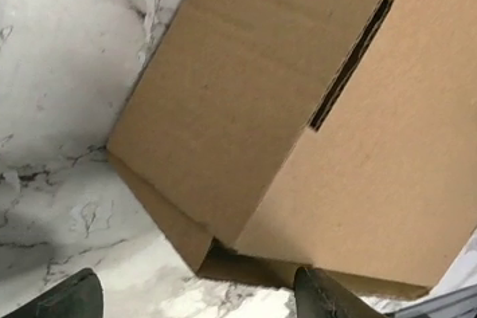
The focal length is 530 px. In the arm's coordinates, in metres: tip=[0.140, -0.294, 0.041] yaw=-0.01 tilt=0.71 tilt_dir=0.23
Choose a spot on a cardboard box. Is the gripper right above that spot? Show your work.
Cardboard box: pixel (340, 54)
Going straight down, the gripper lands at: (135, 220)
Offset right in the image ≈ 0.021 m
Offset up in the image ≈ 0.068 m
Image right, in the arm's axes = (cos(yaw), sin(yaw)) = (cos(-0.01), sin(-0.01)) = (1.000, -0.010)
Image up, in the arm's axes = (-sin(yaw), cos(yaw)) = (0.010, 1.000)
Move = offset right × image right + offset up × image up = 0.021 × (1.000, -0.010) + 0.068 × (0.010, 1.000) = (0.022, 0.068) m
Target = tip + move = (0.140, -0.294) + (0.022, 0.068) = (0.162, -0.226) m
Distance to move = √(0.022² + 0.068²) = 0.071 m
Lined up (within 0.02 m)? 0.071 ≥ 0.02, so no
